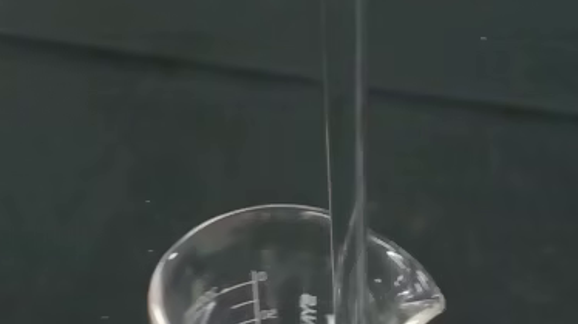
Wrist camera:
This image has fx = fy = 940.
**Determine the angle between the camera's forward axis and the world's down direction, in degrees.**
51

